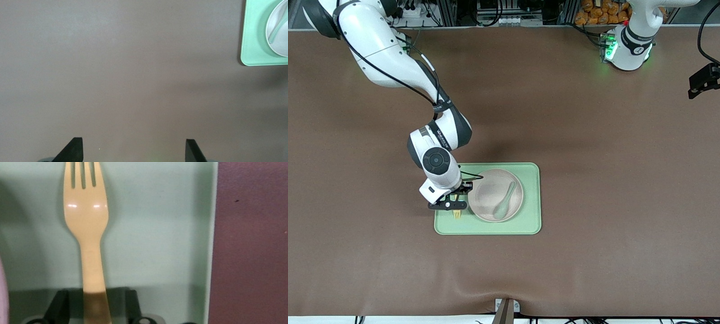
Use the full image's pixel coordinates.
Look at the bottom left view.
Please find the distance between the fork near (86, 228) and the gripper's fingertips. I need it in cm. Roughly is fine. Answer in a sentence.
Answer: The gap between the jaw tips and the fork near (86, 228) is about 6 centimeters.
